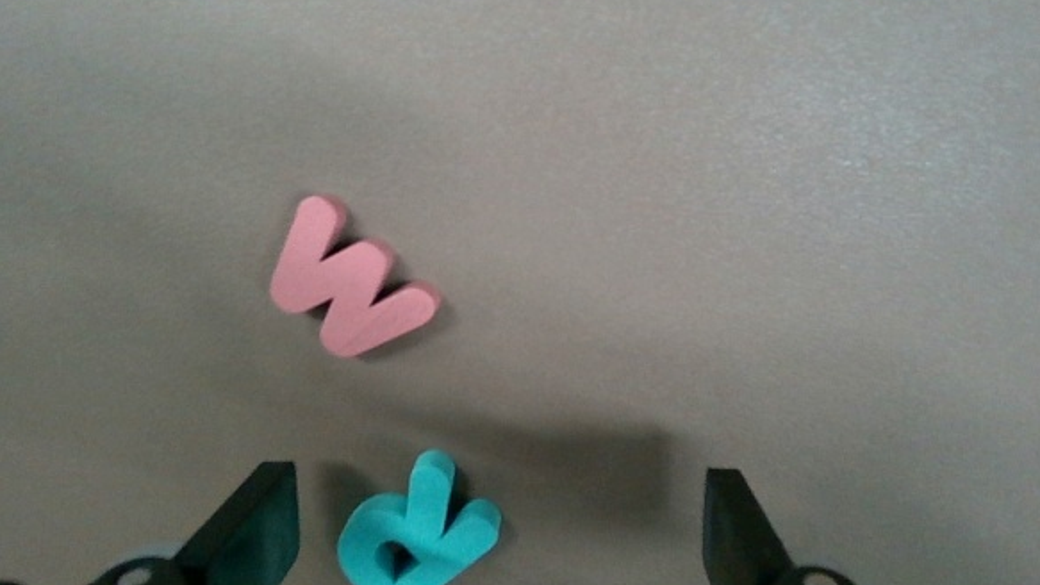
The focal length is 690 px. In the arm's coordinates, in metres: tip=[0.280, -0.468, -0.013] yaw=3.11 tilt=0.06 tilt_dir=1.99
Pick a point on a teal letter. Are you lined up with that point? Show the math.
Teal letter: pixel (416, 537)
Where the gripper would land: (502, 502)
Error right in the picture ≈ -0.019 m
Error up in the picture ≈ -0.003 m
Picture right, in the arm's axes = (cos(yaw), sin(yaw)) = (cos(3.11), sin(3.11)) = (-1.000, 0.032)
Picture up, in the arm's axes = (-sin(yaw), cos(yaw)) = (-0.032, -1.000)
Move = error right × picture right + error up × picture up = -0.019 × (-1.000, 0.032) + (-0.003) × (-0.032, -1.000) = (0.019, 0.002) m
Goal = tip + move = (0.280, -0.468) + (0.019, 0.002) = (0.299, -0.466) m
Distance to move = √(0.019² + 0.002²) = 0.019 m
Lined up (within 0.02 m)? 0.019 < 0.02, so yes
